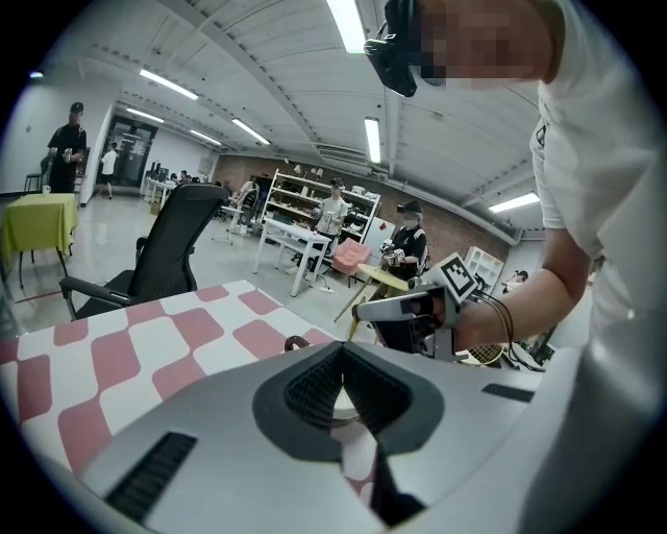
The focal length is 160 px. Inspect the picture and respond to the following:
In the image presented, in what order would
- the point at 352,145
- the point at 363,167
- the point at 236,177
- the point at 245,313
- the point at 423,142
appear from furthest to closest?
the point at 236,177
the point at 363,167
the point at 352,145
the point at 423,142
the point at 245,313

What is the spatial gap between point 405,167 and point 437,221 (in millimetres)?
1561

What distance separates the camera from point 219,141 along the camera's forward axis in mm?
3799

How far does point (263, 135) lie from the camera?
359.3cm

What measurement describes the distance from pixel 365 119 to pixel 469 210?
11.428 ft

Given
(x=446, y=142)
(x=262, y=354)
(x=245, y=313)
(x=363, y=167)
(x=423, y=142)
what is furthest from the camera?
(x=363, y=167)

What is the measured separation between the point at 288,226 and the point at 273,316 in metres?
1.811

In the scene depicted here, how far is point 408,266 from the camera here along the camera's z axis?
5.309 ft

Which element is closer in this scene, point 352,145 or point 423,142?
point 423,142

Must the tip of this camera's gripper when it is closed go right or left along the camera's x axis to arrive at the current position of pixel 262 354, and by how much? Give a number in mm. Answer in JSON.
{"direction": "left", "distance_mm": 121}

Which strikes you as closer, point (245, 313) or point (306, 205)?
point (245, 313)

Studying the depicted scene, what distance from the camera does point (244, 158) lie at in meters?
4.578

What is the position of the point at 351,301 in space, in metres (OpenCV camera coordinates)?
(0.179, 0.397, 1.646)

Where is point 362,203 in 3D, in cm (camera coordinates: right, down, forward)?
(67.9, -152.6, 375.8)

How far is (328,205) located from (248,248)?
1810 millimetres

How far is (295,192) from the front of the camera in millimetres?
4067

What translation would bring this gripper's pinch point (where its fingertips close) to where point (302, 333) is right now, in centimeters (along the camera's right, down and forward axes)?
(-7.2, 8.3, 18.6)

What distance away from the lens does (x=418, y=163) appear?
108.28 inches

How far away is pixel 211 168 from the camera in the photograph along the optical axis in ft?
15.003

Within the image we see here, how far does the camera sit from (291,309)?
5.544 ft

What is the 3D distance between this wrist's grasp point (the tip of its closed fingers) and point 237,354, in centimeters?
19.0

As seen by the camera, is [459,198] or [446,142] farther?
[459,198]

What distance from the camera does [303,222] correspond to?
13.229ft

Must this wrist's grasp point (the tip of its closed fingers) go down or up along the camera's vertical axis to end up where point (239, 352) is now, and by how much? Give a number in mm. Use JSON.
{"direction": "down", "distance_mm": 77}

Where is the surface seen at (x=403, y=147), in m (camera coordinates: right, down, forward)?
(1.323, -2.258, 2.471)

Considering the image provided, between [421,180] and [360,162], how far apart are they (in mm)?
1631

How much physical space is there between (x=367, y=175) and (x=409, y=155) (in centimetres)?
138.3
